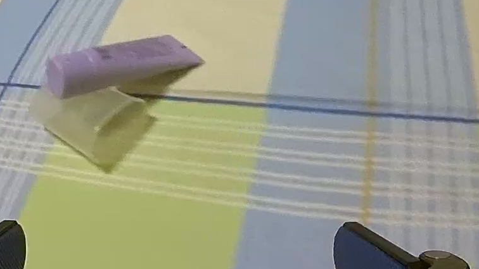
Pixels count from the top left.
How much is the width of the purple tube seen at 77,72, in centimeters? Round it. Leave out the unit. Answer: 3
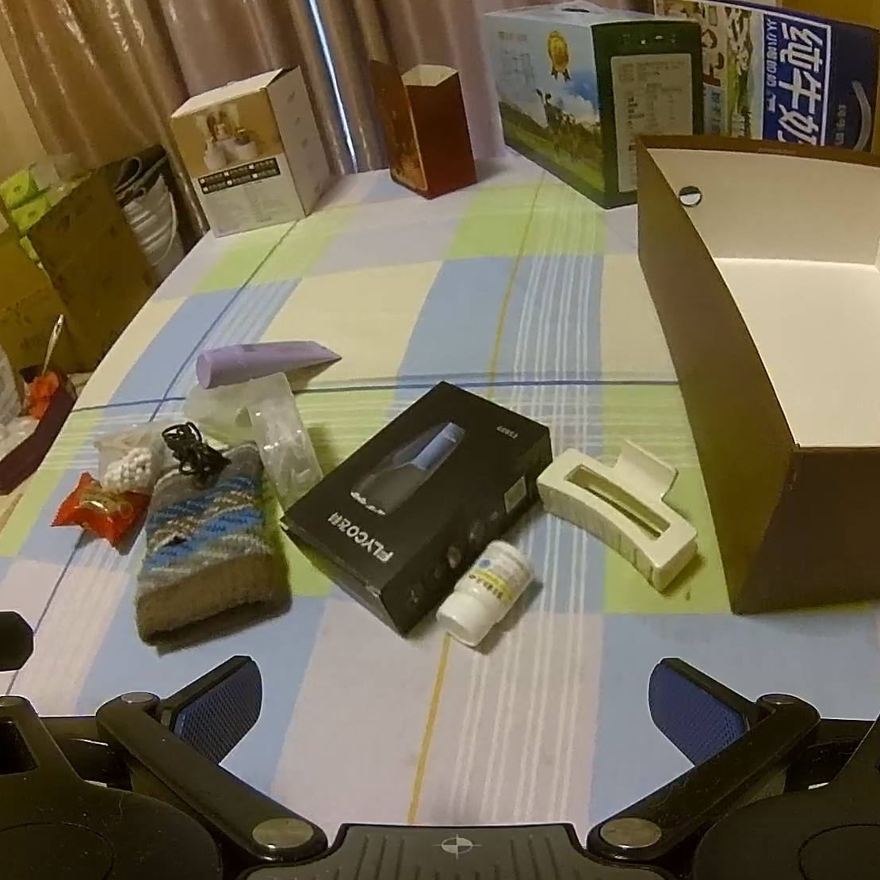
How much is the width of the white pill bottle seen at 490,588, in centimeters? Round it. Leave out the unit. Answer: 3
